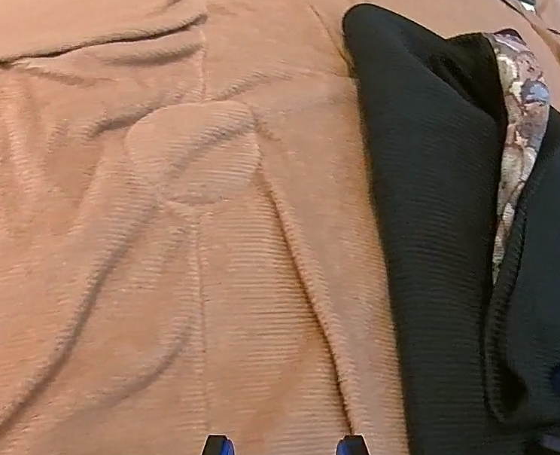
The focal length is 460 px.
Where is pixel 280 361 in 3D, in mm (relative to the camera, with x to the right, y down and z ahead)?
(0, 43, 146)

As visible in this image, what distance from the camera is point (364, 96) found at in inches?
8.64

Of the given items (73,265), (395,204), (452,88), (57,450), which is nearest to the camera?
(57,450)

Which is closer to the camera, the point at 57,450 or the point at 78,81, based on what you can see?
the point at 57,450

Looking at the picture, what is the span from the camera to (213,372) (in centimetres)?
13.5

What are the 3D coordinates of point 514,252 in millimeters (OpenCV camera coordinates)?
(97, 7, 176)

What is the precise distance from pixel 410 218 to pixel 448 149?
0.04m

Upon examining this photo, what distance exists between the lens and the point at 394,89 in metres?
0.21

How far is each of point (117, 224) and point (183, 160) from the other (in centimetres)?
3.6

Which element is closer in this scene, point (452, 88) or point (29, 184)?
point (29, 184)

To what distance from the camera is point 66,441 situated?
0.11m

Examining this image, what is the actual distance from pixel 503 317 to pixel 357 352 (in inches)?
2.75

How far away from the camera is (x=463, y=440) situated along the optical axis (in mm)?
152

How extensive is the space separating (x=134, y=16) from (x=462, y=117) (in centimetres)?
15.9

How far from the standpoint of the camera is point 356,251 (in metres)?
0.18

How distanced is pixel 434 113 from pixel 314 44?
7.6 centimetres

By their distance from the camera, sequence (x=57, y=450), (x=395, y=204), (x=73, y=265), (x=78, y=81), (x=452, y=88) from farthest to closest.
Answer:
(x=452, y=88), (x=395, y=204), (x=78, y=81), (x=73, y=265), (x=57, y=450)

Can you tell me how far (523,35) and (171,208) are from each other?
1.697 ft

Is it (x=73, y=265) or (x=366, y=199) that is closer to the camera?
(x=73, y=265)

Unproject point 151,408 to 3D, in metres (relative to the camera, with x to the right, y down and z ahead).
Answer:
(-0.037, 0.051, 0.122)

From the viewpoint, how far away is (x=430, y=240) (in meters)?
0.18

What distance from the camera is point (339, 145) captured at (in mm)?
206

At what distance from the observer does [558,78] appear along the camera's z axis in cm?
46.2
